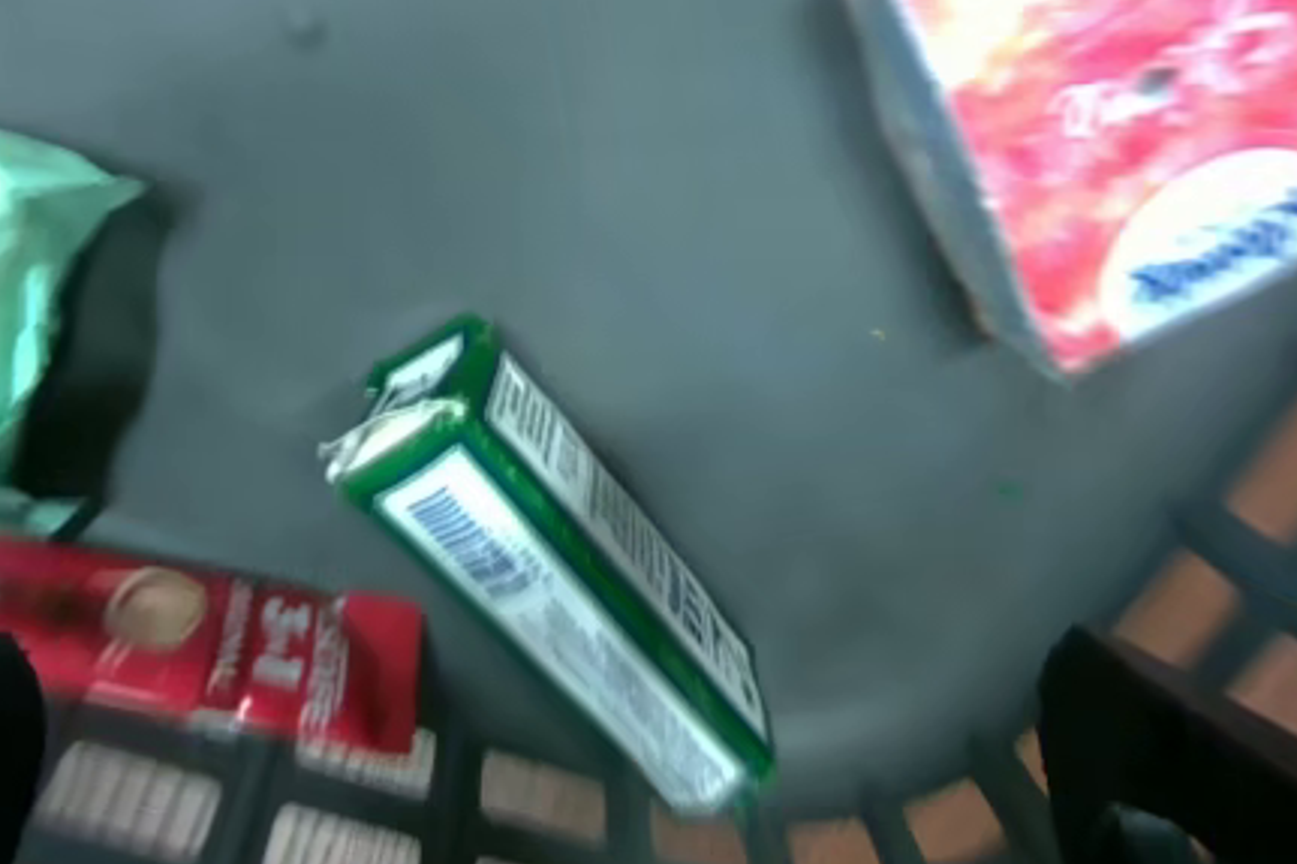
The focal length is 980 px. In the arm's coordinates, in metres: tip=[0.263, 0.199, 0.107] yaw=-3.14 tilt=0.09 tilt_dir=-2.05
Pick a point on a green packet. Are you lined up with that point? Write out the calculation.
Green packet: pixel (464, 462)
Where the gripper would land: (524, 378)
Error right in the image ~ -0.009 m
Error up in the image ~ -0.005 m
Image right, in the arm's axes = (cos(yaw), sin(yaw)) = (cos(-3.14), sin(-3.14)) = (-1.000, -0.002)
Image up, in the arm's axes = (-sin(yaw), cos(yaw)) = (0.002, -1.000)
Move = error right * image right + error up * image up = -0.009 * (-1.000, -0.002) + (-0.005) * (0.002, -1.000) = (0.009, 0.005) m
Goal = tip + move = (0.263, 0.199) + (0.009, 0.005) = (0.272, 0.204) m
Distance to move = sqrt(0.009**2 + 0.005**2) = 0.010 m
Lined up (within 0.02 m)? 0.010 < 0.02, so yes
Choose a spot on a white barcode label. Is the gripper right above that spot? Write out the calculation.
White barcode label: pixel (531, 425)
Where the gripper would land: (524, 378)
Error right in the image ~ 0.001 m
Error up in the image ~ -0.007 m
Image right, in the arm's axes = (cos(yaw), sin(yaw)) = (cos(-3.14), sin(-3.14)) = (-1.000, -0.002)
Image up, in the arm's axes = (-sin(yaw), cos(yaw)) = (0.002, -1.000)
Move = error right * image right + error up * image up = 0.001 * (-1.000, -0.002) + (-0.007) * (0.002, -1.000) = (-0.001, 0.007) m
Goal = tip + move = (0.263, 0.199) + (-0.001, 0.007) = (0.262, 0.206) m
Distance to move = sqrt((-0.001)**2 + 0.007**2) = 0.007 m
Lined up (within 0.02 m)? 0.007 < 0.02, so yes
